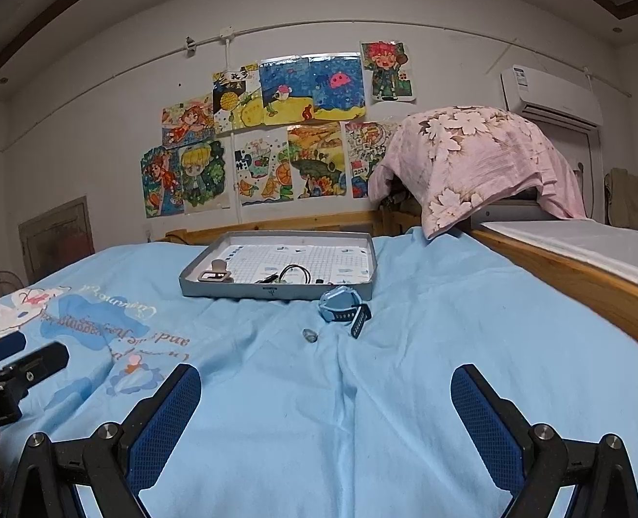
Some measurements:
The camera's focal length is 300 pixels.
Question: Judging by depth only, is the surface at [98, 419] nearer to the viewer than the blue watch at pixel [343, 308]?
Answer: Yes

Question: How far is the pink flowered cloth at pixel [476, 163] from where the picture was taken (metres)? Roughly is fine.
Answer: 0.61 m

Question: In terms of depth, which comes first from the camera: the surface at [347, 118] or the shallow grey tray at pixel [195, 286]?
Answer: The shallow grey tray at pixel [195, 286]

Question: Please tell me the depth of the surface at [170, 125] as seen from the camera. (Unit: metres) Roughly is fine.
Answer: 1.34 m

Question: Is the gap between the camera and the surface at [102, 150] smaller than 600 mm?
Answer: No

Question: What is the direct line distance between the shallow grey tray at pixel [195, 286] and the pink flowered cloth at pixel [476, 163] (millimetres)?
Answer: 653 mm

